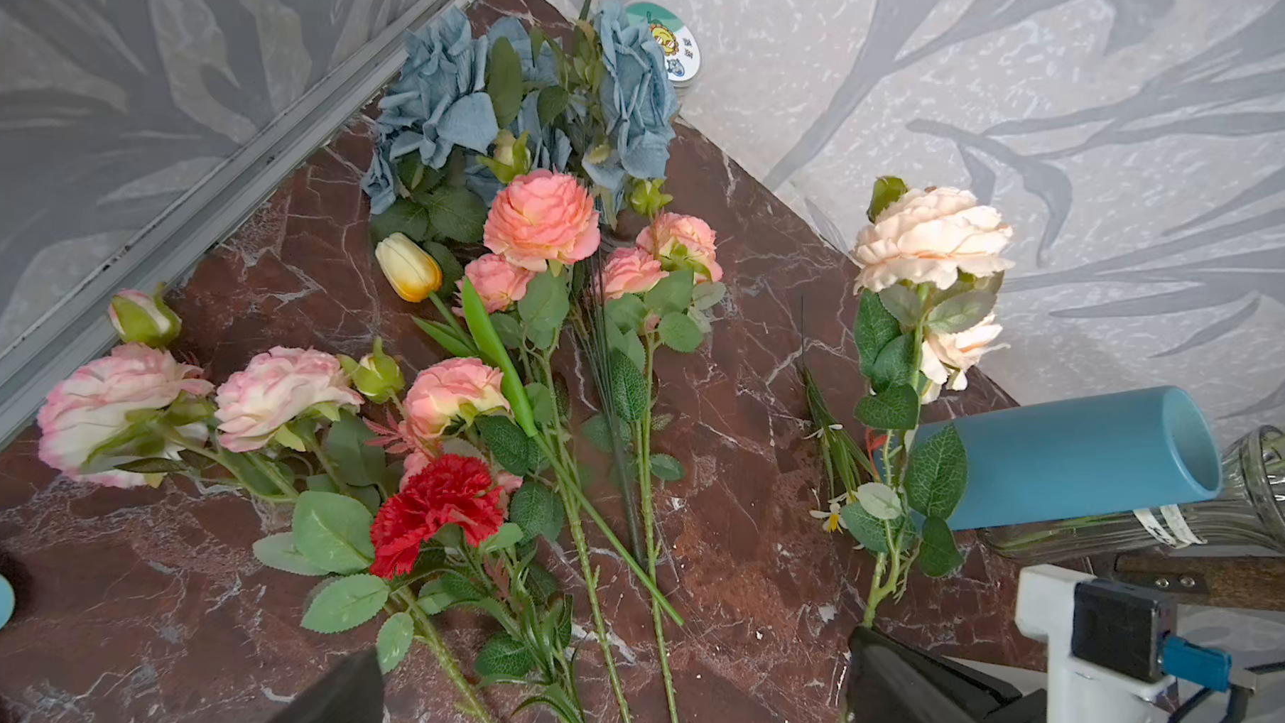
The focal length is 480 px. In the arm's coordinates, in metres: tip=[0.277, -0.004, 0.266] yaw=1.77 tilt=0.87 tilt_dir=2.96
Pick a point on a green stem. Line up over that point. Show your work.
Green stem: pixel (427, 630)
Where the gripper would land: (471, 608)
Offset right in the picture ≈ -0.021 m
Offset up in the picture ≈ -0.012 m
Picture right, in the arm's axes = (cos(yaw), sin(yaw)) = (cos(1.77), sin(1.77)) = (-0.198, 0.980)
Picture up, in the arm's axes = (-sin(yaw), cos(yaw)) = (-0.980, -0.198)
Move = offset right · picture right + offset up · picture up = -0.021 · (-0.198, 0.980) + (-0.012) · (-0.980, -0.198) = (0.016, -0.018) m
New position = tip + move = (0.277, -0.004) + (0.016, -0.018) = (0.293, -0.022) m
Length of the move = √(0.016² + (-0.018)²) = 0.024 m
Already lined up (within 0.02 m)? 0.024 ≥ 0.02, so no
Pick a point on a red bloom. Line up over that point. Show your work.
Red bloom: pixel (445, 493)
Where the gripper would land: (471, 608)
Offset right in the picture ≈ -0.024 m
Offset up in the picture ≈ 0.054 m
Picture right, in the arm's axes = (cos(yaw), sin(yaw)) = (cos(1.77), sin(1.77)) = (-0.198, 0.980)
Picture up, in the arm's axes = (-sin(yaw), cos(yaw)) = (-0.980, -0.198)
Move = offset right · picture right + offset up · picture up = -0.024 · (-0.198, 0.980) + 0.054 · (-0.980, -0.198) = (-0.048, -0.034) m
New position = tip + move = (0.277, -0.004) + (-0.048, -0.034) = (0.229, -0.038) m
Length of the move = √((-0.048)² + (-0.034)²) = 0.059 m
Already lined up (within 0.02 m)? 0.059 ≥ 0.02, so no
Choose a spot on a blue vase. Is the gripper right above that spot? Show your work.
Blue vase: pixel (1104, 452)
Where the gripper would land: (471, 608)
Offset right in the picture ≈ 0.398 m
Offset up in the picture ≈ 0.091 m
Picture right, in the arm's axes = (cos(yaw), sin(yaw)) = (cos(1.77), sin(1.77)) = (-0.198, 0.980)
Picture up, in the arm's axes = (-sin(yaw), cos(yaw)) = (-0.980, -0.198)
Move = offset right · picture right + offset up · picture up = 0.398 · (-0.198, 0.980) + 0.091 · (-0.980, -0.198) = (-0.168, 0.372) m
New position = tip + move = (0.277, -0.004) + (-0.168, 0.372) = (0.109, 0.368) m
Length of the move = √((-0.168)² + 0.372²) = 0.408 m
Lined up (within 0.02 m)? 0.408 ≥ 0.02, so no
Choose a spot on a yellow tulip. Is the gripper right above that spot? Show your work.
Yellow tulip: pixel (413, 272)
Where the gripper would land: (471, 608)
Offset right in the picture ≈ -0.055 m
Offset up in the picture ≈ 0.197 m
Picture right, in the arm's axes = (cos(yaw), sin(yaw)) = (cos(1.77), sin(1.77)) = (-0.198, 0.980)
Picture up, in the arm's axes = (-sin(yaw), cos(yaw)) = (-0.980, -0.198)
Move = offset right · picture right + offset up · picture up = -0.055 · (-0.198, 0.980) + 0.197 · (-0.980, -0.198) = (-0.182, -0.093) m
New position = tip + move = (0.277, -0.004) + (-0.182, -0.093) = (0.095, -0.097) m
Length of the move = √((-0.182)² + (-0.093)²) = 0.204 m
Lined up (within 0.02 m)? 0.204 ≥ 0.02, so no
